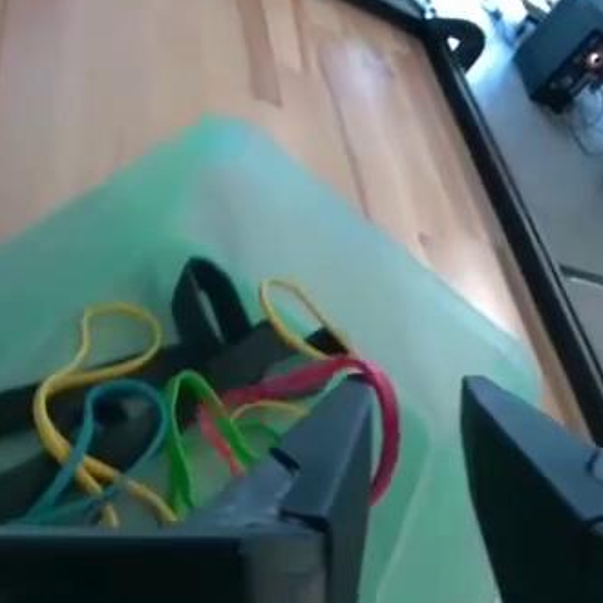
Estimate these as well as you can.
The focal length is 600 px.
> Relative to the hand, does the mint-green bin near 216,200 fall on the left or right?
left
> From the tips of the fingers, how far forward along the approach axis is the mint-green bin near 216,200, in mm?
219
